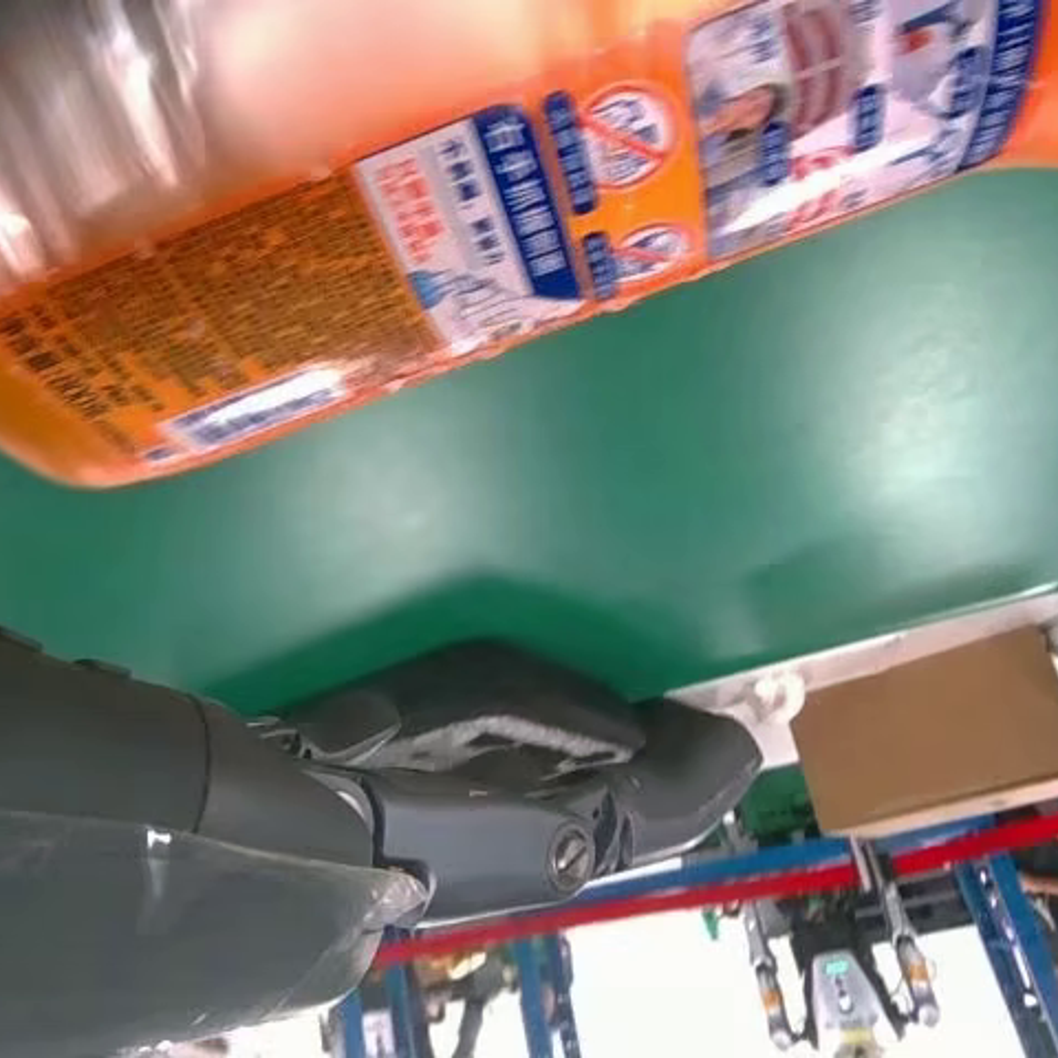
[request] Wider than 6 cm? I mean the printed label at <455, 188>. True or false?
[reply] false
